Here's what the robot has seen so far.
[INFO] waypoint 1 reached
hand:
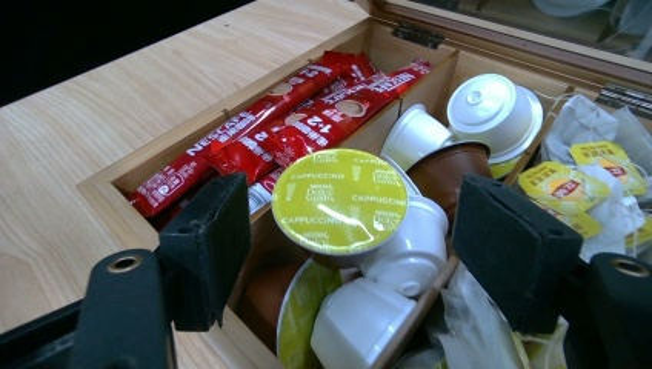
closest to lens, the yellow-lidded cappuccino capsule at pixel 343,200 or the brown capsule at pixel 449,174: The yellow-lidded cappuccino capsule.
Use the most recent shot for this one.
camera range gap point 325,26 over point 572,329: 34.6 cm.
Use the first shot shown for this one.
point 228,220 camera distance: 8.0 cm.
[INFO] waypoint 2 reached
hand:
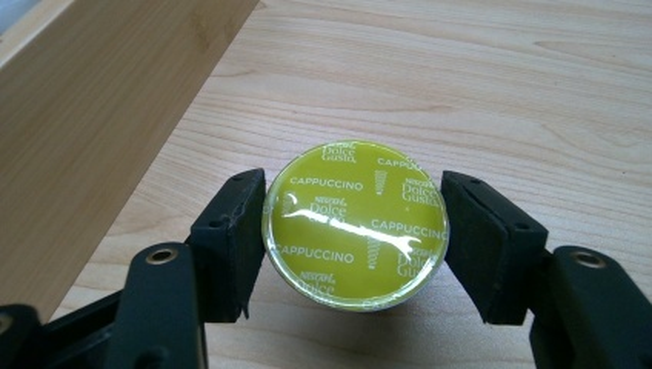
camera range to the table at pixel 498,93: 17.7 cm.
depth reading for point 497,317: 7.4 cm.
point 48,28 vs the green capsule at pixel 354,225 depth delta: 3.2 cm.
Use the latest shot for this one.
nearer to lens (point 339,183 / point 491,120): Point 339,183.
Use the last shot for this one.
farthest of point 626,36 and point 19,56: Point 626,36.
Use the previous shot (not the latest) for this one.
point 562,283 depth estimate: 6.5 cm.
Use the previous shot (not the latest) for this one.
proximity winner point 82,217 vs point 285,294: Point 285,294.
